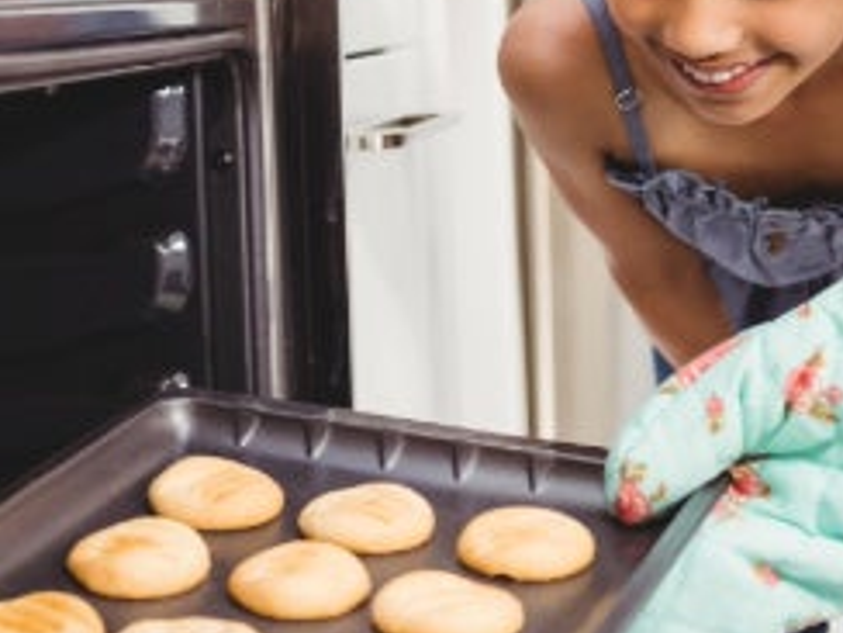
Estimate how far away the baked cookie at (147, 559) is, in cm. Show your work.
Endpoints: (66, 568), (209, 549)
Actual span: about 5.9 cm
Apparent span = sqrt((209 - 66)^2 + (568 - 549)^2) = 144 px
Focal length: about 1890 px
Distance = focal length * actual span / apparent span = 1890 * 5.9 / 144 = 77.4 cm
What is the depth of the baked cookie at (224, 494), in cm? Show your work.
Endpoints: (154, 478), (279, 519)
Actual span: about 5.7 cm
Apparent span = sqrt((279 - 154)^2 + (519 - 478)^2) = 132 px
Distance = focal length * actual span / apparent span = 1890 * 5.7 / 132 = 81.6 cm
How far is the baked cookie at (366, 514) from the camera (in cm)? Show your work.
Endpoints: (297, 519), (435, 519)
Actual span: about 6.1 cm
Apparent span = 435 - 297 = 138 px
Distance = focal length * actual span / apparent span = 1890 * 6.1 / 138 = 83.5 cm
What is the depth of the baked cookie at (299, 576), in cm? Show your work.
Endpoints: (228, 581), (372, 581)
Actual span: about 6.0 cm
Apparent span = 372 - 228 = 144 px
Distance = focal length * actual span / apparent span = 1890 * 6.0 / 144 = 78.8 cm
